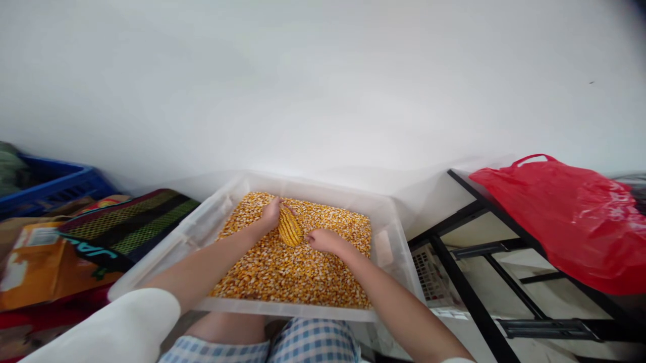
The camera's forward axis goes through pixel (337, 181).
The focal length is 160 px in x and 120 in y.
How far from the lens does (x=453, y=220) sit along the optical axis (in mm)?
470

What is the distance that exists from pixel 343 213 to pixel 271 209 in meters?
0.257

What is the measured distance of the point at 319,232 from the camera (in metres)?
0.403

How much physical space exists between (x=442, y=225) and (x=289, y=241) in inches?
18.39

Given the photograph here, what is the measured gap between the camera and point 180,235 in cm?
29.9

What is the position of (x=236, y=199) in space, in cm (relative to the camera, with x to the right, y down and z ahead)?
(-29.5, 7.1, 46.8)

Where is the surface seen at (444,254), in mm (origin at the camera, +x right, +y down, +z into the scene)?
(310, 278, 461)

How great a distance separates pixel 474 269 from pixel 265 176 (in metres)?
1.126

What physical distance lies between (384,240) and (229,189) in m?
0.475

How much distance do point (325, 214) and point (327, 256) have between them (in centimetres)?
16.6

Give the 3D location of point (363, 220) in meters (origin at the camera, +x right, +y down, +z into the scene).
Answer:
(0.100, 0.194, 0.602)

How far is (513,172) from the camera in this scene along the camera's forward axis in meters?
0.306

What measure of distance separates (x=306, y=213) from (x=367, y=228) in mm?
232

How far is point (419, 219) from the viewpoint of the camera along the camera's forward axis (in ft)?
2.240

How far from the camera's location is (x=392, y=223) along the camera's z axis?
0.463 m

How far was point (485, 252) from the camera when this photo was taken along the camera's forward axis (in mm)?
398

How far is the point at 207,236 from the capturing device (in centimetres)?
38.7

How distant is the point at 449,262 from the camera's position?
0.442 m
